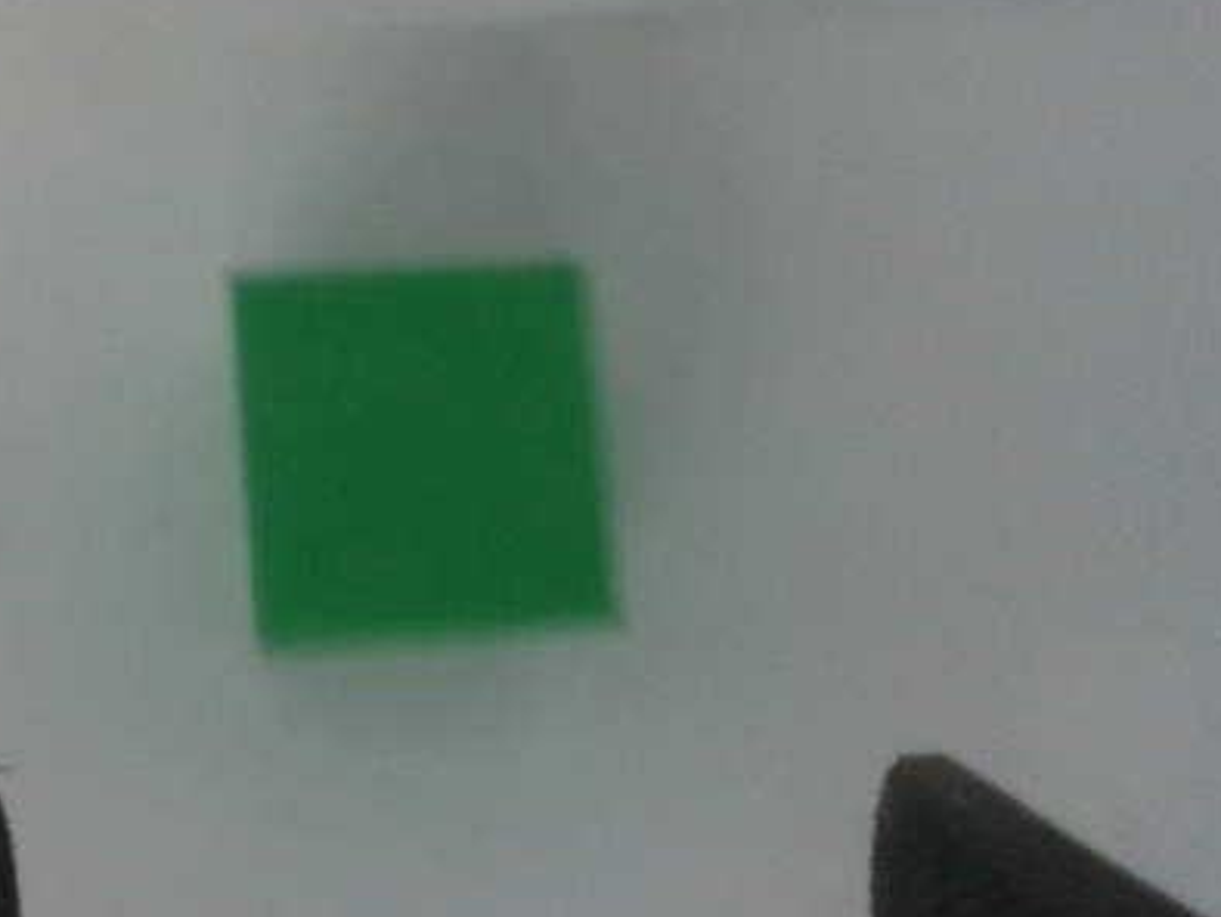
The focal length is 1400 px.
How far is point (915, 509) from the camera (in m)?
0.25
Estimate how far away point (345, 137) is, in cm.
24.1
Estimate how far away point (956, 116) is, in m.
0.25
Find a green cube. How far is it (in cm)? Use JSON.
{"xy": [413, 370], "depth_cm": 19.4}
